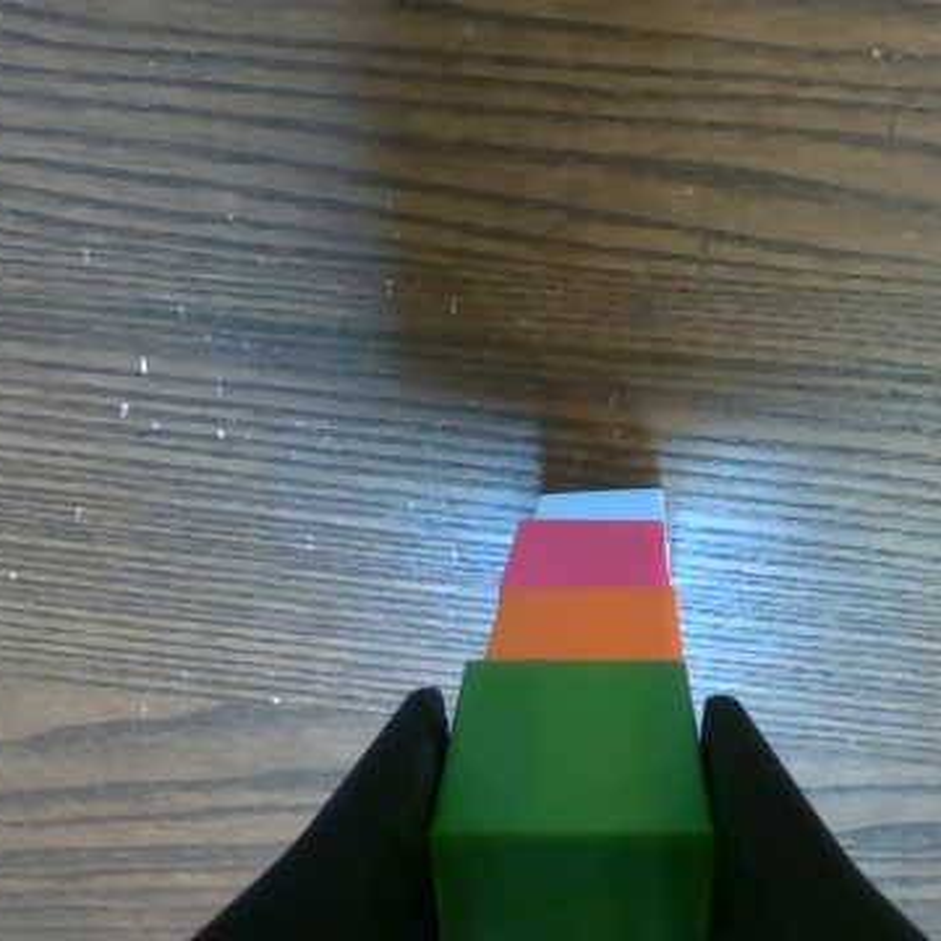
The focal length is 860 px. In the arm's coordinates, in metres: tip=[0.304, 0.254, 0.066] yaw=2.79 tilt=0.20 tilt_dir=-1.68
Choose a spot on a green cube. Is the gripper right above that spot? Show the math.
Green cube: at (568, 761)
Going straight down, the gripper lands at: (586, 742)
Error right in the image ≈ -0.001 m
Error up in the image ≈ 0.009 m (measured parallel to the ground, though from here the point appears below the landing spot)
Image right, in the arm's axes = (cos(yaw), sin(yaw)) = (cos(2.79), sin(2.79)) = (-0.939, 0.344)
Image up, in the arm's axes = (-sin(yaw), cos(yaw)) = (-0.344, -0.939)
Move = error right * image right + error up * image up = -0.001 * (-0.939, 0.344) + 0.009 * (-0.344, -0.939) = (-0.002, -0.009) m
Target = tip + move = (0.304, 0.254) + (-0.002, -0.009) = (0.302, 0.245) m
Distance to move = sqrt((-0.002)^2 + (-0.009)^2) = 0.009 m
Lined up (within 0.02 m)? 0.009 < 0.02, so yes
